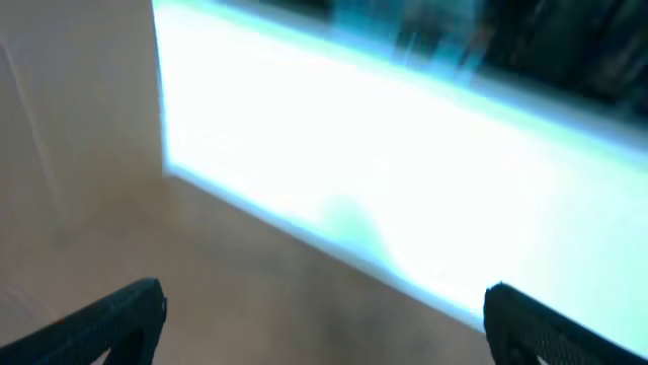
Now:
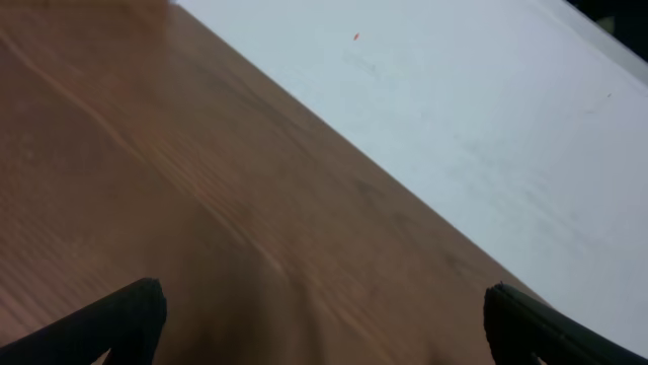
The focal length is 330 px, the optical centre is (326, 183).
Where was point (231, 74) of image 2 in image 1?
[227, 231]
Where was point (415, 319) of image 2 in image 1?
out of view
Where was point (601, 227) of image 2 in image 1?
out of view
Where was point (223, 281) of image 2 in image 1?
out of view
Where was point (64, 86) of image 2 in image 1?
hidden
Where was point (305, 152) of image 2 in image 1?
[305, 299]
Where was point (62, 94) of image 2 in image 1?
hidden
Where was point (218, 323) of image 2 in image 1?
out of view
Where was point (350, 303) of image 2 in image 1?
out of view
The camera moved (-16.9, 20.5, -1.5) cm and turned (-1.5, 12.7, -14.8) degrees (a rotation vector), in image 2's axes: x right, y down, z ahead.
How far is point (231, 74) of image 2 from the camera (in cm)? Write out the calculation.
In image 1: (227, 231)
Lens distortion: small
Corrected for the turn = (227, 231) rotated by (1.5, -12.7, 14.8) degrees = (132, 187)
Shift in y = 187 - 74 = 113 px
Pixels from centre = 187 - 183 = 4 px
Depth = (focal length * move down - pixels from centre * move ahead) / shift = (330 * 20.5 - 4 * (-1.5)) / 113 = (6765 - (-6)) / 113 = 6771 / 113 = 59.9 cm
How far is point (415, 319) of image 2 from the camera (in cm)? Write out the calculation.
In image 1: out of view, so can't triangulate
Depth by eye ~ 43.4 cm
